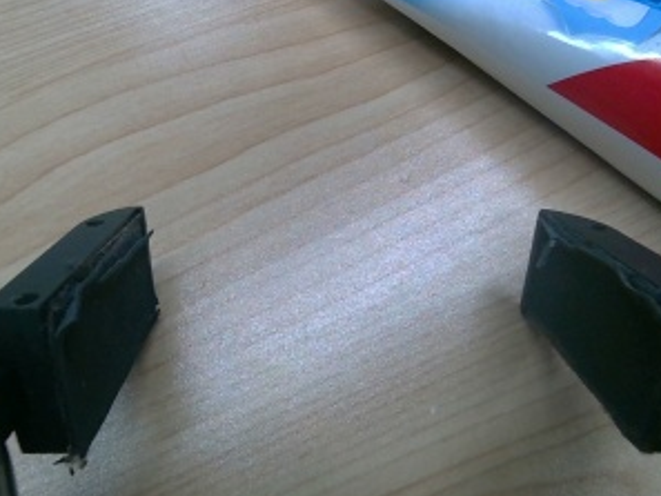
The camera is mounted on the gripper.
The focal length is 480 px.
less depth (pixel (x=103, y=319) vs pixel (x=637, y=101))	pixel (x=103, y=319)
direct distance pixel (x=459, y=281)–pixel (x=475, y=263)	0.6 cm
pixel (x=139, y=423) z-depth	9.2 cm
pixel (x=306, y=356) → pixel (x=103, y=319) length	4.2 cm
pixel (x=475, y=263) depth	11.1 cm
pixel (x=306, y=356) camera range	10.0 cm
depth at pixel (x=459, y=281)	10.9 cm
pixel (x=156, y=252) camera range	10.7 cm
